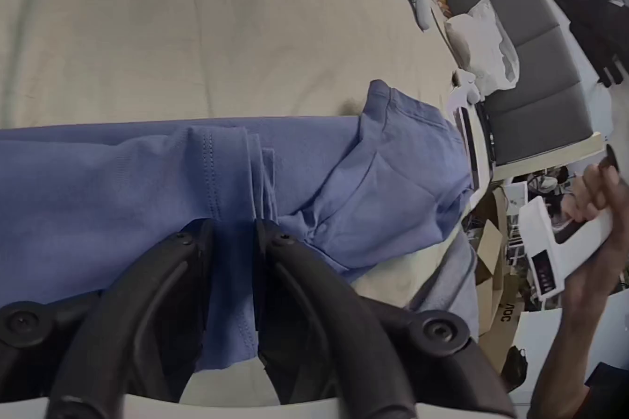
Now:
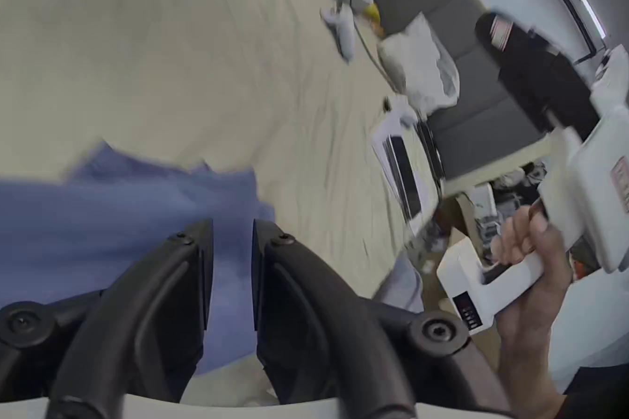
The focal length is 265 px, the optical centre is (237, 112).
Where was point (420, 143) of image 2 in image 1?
[479, 122]
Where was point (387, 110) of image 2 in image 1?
[455, 84]
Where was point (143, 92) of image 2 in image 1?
[271, 23]
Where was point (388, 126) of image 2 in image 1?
[456, 99]
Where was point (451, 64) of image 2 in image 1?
[512, 50]
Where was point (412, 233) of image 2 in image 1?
[469, 208]
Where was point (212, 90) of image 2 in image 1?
[327, 33]
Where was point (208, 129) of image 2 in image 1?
[328, 68]
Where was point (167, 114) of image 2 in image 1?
[293, 47]
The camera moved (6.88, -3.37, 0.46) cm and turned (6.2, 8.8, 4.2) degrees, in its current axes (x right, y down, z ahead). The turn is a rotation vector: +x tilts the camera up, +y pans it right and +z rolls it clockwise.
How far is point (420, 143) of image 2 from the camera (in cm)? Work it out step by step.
In image 1: (479, 122)
Lens distortion: too large to triangulate
Depth by eye ≈ 56.5 cm
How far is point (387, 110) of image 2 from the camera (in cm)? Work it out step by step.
In image 1: (455, 84)
Lens distortion: too large to triangulate
Depth by eye ≈ 50.3 cm
